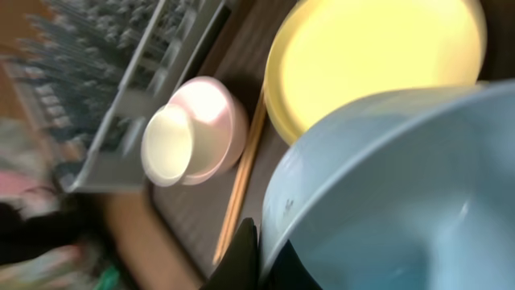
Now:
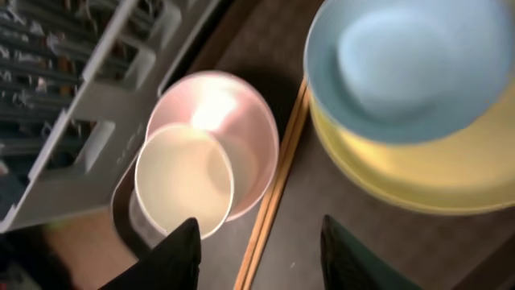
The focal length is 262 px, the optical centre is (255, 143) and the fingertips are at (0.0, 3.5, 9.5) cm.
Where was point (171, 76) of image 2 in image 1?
[179, 86]
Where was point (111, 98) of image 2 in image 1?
[138, 102]
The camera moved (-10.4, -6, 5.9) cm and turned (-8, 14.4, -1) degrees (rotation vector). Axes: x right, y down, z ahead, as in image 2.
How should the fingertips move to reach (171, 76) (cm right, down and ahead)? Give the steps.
Match in image 1: (179, 86)
Lens distortion: small
Without the rotation = (179, 86) rotated by (8, -14.4, 1) degrees = (96, 34)
Disparity in x = 96 - 171 = -75 px
Pixels from centre = 96 - 255 = -159 px
Depth = (focal length * move right - pixels from centre * move ahead) / disparity = (262 * (-10.4) - (-159) * 5.9) / (-75) = (-2724.8 - (-938.1)) / (-75) = -1786.7 / (-75) = 23.8 cm
Right of the camera = (x - centre x) * depth / focal length = (171 - 255) * 23.8 / 262 = -7.6 cm
Down from the camera = (y - centre y) * depth / focal length = (76 - 143) * 23.8 / 262 = -6.1 cm
From the fingertips = (right, down, depth) - fingertips = (-7.6, -6.1, 23.8) - (0.0, 3.5, 9.5) = (-7.6, -9.6, 14.3) cm
Would the fingertips close on that exact spot? no
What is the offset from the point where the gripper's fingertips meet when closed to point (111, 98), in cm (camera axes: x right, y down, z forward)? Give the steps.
Match in image 1: (138, 102)
Lens distortion: small
Without the rotation = (138, 102) rotated by (8, -14.4, 1) degrees = (41, 50)
Disparity in x = 41 - 111 = -70 px
Pixels from centre = 41 - 255 = -214 px
Depth = (focal length * move right - pixels from centre * move ahead) / disparity = (262 * (-10.4) - (-214) * 5.9) / (-70) = (-2724.8 - (-1262.6)) / (-70) = -1462.2 / (-70) = 20.9 cm
Right of the camera = (x - centre x) * depth / focal length = (111 - 255) * 20.9 / 262 = -11.5 cm
Down from the camera = (y - centre y) * depth / focal length = (98 - 143) * 20.9 / 262 = -3.6 cm
From the fingertips = (right, down, depth) - fingertips = (-11.5, -3.6, 20.9) - (0.0, 3.5, 9.5) = (-11.5, -7.1, 11.4) cm
Would the fingertips close on that exact spot? no
